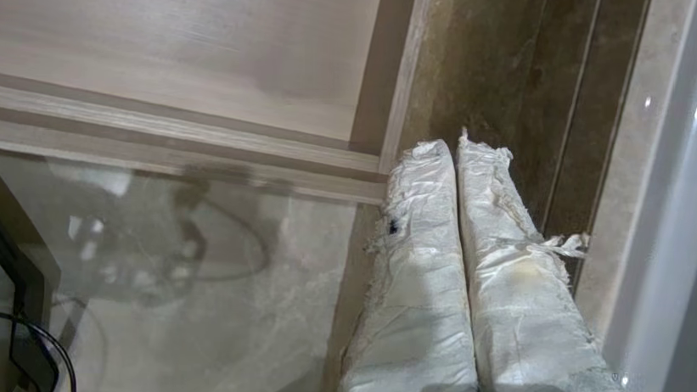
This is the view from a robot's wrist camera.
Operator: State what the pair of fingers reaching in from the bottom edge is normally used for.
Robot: Gripping and picking things up
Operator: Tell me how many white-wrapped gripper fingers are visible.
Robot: Two
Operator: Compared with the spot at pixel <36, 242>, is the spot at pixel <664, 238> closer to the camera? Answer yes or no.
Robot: Yes.
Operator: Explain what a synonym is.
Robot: A synonym is a word that means the same or nearly the same as another word.
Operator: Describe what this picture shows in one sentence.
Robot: Two gripper fingers wrapped in worn, wrinkled white material point toward a pale wood-grain panel with a raised edge, above a shiny floor.
